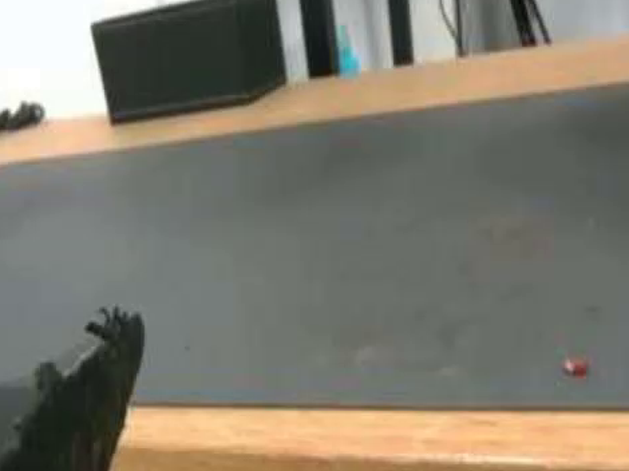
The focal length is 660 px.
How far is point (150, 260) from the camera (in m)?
0.406
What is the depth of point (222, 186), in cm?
50.7
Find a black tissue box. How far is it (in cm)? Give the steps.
Location: (188, 54)
Endpoints: (101, 75), (281, 39)
Apparent size = sqrt((281 - 101)**2 + (75 - 39)**2) = 184 px
Physical size ~ 23.3 cm
Distance from the camera = focal length * physical size / apparent size = 660 * 23.3 / 184 = 83.6 cm
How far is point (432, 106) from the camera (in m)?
0.598
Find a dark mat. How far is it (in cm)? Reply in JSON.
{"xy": [363, 217], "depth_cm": 39.8}
